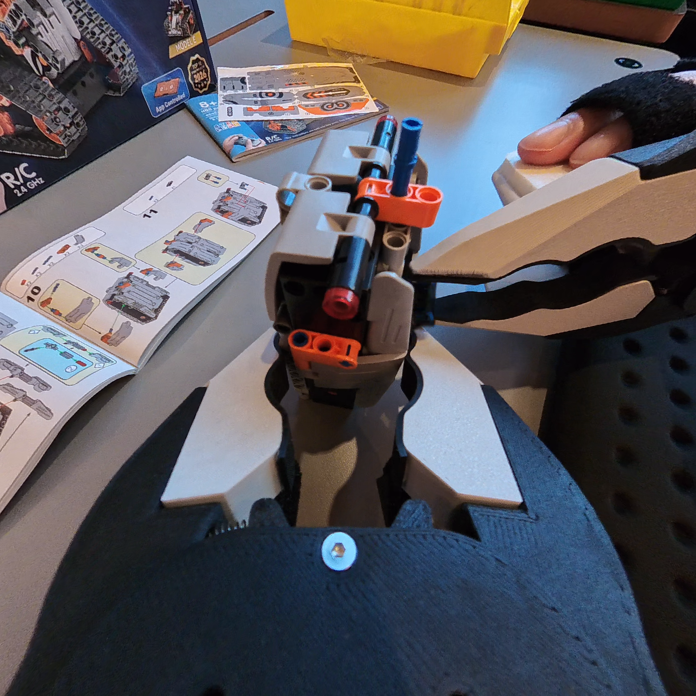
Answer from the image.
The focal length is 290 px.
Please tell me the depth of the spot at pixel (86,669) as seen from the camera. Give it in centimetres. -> 3.9cm
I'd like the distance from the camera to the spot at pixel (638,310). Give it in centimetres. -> 12.7cm
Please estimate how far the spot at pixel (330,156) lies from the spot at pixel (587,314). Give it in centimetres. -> 12.0cm
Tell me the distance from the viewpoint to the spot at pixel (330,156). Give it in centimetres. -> 8.8cm
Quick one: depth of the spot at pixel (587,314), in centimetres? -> 12.4cm
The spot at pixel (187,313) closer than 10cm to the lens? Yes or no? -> no
